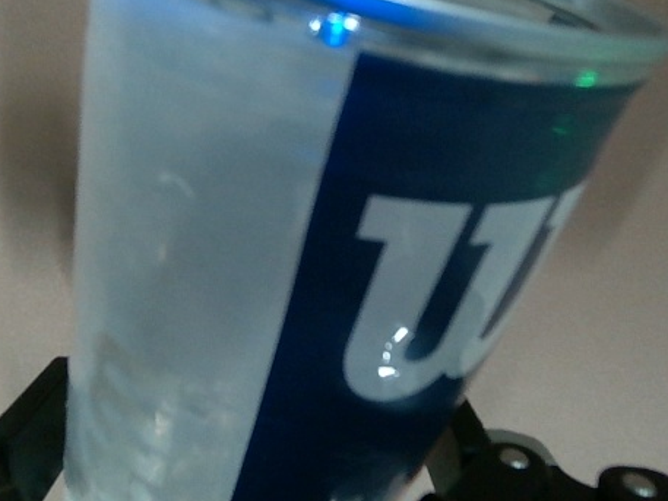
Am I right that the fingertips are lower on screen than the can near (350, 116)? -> yes
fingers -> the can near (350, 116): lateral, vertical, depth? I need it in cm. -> right by 2.0 cm, up by 7.9 cm, back by 7.1 cm
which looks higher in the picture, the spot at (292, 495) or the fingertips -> the fingertips
